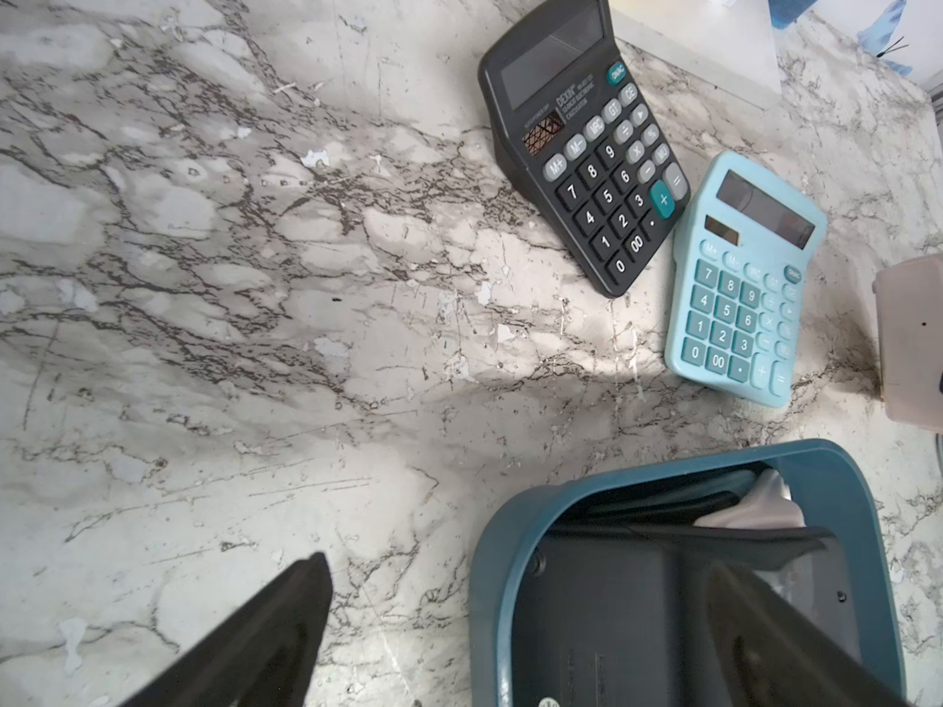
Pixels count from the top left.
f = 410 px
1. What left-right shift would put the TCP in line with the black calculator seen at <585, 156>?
For the black calculator seen at <585, 156>: 1.6 in to the right.
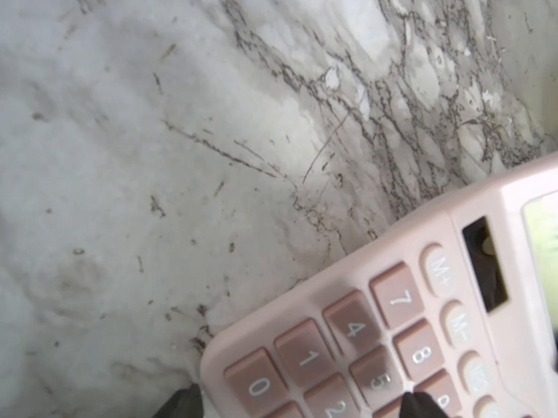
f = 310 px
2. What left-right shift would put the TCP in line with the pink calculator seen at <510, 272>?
For the pink calculator seen at <510, 272>: 2.6 in to the right.
